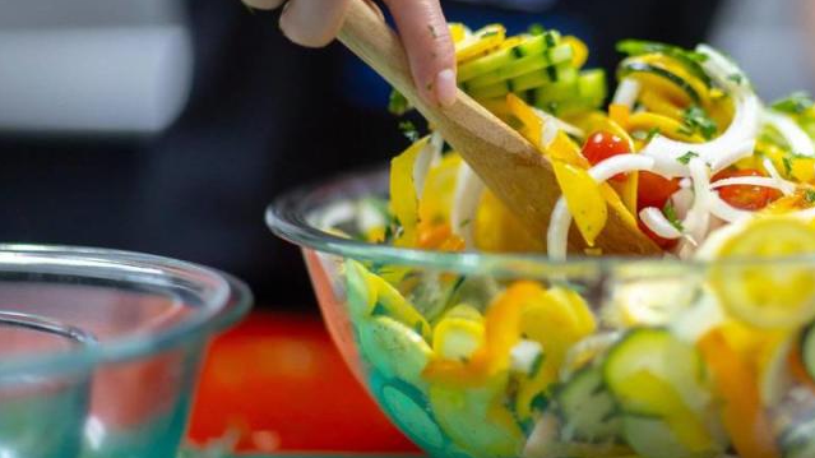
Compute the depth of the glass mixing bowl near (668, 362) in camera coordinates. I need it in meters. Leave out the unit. 0.581
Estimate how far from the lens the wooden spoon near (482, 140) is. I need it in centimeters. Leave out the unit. 64.8
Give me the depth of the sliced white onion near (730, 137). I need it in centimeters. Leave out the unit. 67.7
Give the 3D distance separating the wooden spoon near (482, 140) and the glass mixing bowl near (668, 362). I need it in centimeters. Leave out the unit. 11.3
